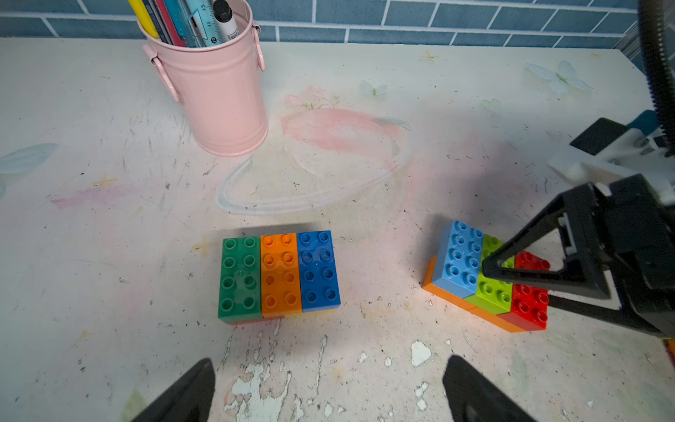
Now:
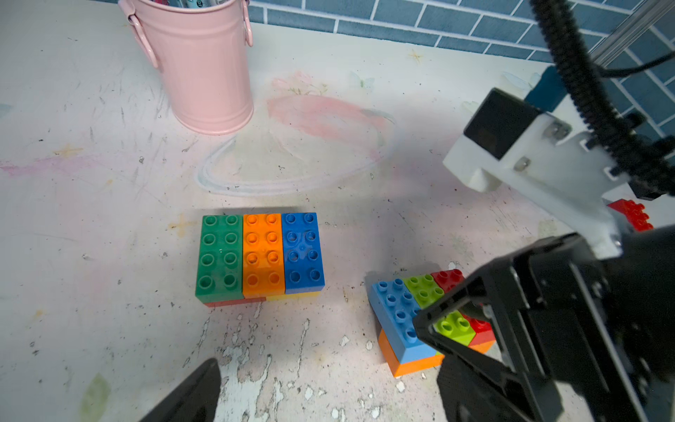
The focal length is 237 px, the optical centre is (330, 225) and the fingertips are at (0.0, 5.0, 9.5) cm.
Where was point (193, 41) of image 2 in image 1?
[210, 75]
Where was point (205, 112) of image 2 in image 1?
[223, 136]
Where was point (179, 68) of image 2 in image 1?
[198, 100]
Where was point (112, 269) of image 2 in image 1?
[145, 291]
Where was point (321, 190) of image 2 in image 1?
[336, 204]
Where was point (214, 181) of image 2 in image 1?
[233, 202]
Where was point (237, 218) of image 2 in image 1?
[254, 240]
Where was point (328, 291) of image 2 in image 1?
[345, 307]
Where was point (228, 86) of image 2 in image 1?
[243, 111]
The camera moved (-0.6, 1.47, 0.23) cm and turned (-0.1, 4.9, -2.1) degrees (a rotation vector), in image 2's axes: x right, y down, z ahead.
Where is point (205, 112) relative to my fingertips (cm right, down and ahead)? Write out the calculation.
Same point in image 1: (223, 136)
Lens distortion: small
Corrected for the turn = (223, 136) rotated by (0.1, -4.9, 2.1) degrees = (201, 127)
Disparity in y = 127 − 112 = 15 px
Pixels from centre = 127 − 225 = -98 px
Depth = (focal length × move down − pixels from centre × move ahead) / disparity = (237 × 1.47 − (-98) × 0.23) / 15 = (348.39 − (-22.54)) / 15 = 370.93 / 15 = 24.7 cm
Right of the camera ≈ -13.0 cm
Down from the camera ≈ -11.1 cm
From the fingertips = (right, down, depth) − fingertips = (-13.0, -11.1, 24.7) − (0.0, 5.0, 9.5) = (-13.0, -16.1, 15.2) cm
If I closed now, would that point be between the fingertips? no
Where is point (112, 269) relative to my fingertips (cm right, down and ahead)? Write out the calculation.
Same point in image 1: (145, 291)
Lens distortion: small, but non-square pixels can throw off triangulation
Depth by eye ≈ 20.5 cm
Right of the camera ≈ -18.8 cm
Down from the camera ≈ 3.5 cm
From the fingertips = (right, down, depth) − fingertips = (-18.8, 3.5, 20.5) − (0.0, 5.0, 9.5) = (-18.8, -1.5, 11.0) cm
If I closed now, would that point be between the fingertips? no
